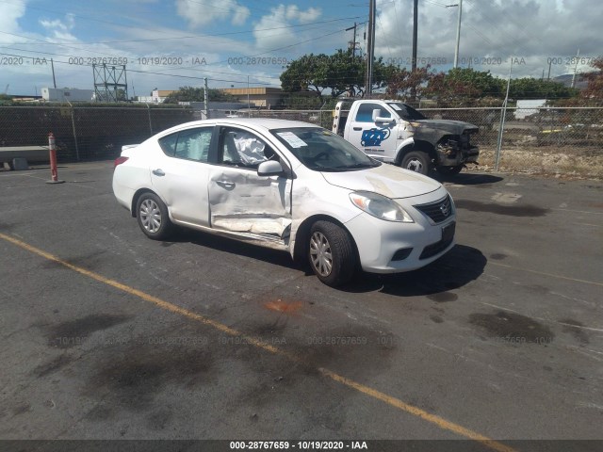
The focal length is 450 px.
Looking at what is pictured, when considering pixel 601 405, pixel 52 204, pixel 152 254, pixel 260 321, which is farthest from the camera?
pixel 52 204

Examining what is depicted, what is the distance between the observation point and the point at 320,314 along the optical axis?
413cm

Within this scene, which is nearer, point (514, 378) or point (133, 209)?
point (514, 378)

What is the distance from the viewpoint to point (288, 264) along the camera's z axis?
17.7ft

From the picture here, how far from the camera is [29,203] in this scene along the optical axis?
8.53 meters

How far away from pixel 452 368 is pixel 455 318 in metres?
0.83

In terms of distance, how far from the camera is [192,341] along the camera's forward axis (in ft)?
12.1

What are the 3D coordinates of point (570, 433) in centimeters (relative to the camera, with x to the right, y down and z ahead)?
(158, 122, 264)

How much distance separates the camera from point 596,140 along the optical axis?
47.3 feet

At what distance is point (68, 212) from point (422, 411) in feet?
23.6

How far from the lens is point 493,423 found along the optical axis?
2.73 meters

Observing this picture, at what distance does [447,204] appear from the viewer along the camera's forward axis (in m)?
4.88

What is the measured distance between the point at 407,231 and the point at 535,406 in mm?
1867

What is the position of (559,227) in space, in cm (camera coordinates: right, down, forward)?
(417, 2, 726)

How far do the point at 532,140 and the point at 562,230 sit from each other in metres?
11.7

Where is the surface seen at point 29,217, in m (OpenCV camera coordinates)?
(-4.57, -0.15, 7.54)

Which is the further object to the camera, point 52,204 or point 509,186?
point 509,186

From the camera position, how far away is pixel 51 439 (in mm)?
2625

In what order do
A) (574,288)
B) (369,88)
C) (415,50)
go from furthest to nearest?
(415,50)
(369,88)
(574,288)

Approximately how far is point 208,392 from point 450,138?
9186 mm

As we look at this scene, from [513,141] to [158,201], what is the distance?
16.6 m

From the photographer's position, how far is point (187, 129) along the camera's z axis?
5.84 metres

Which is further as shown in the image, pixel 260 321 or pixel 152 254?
pixel 152 254
